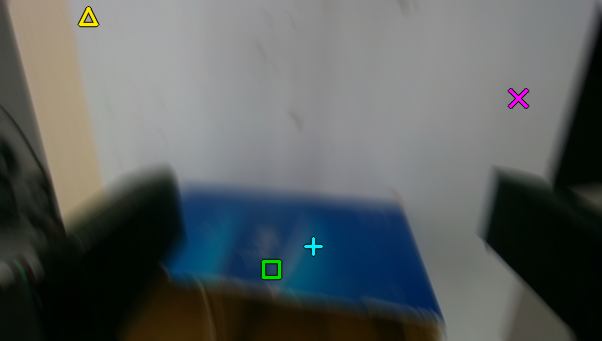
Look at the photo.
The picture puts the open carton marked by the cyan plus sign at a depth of 24.9 centimeters.
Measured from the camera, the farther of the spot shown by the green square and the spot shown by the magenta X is the spot shown by the magenta X.
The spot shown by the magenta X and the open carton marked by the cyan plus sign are 23.7 centimeters apart.
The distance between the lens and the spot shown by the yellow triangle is 31.9 centimeters.
